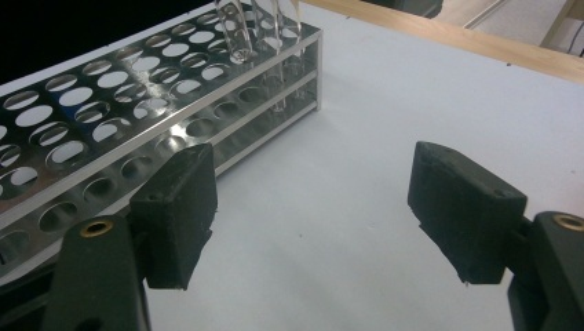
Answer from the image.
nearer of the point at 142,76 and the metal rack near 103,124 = the metal rack near 103,124
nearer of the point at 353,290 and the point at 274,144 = the point at 353,290
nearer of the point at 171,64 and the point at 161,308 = the point at 161,308
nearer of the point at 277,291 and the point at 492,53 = the point at 277,291
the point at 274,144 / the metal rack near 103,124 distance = 0.124 metres
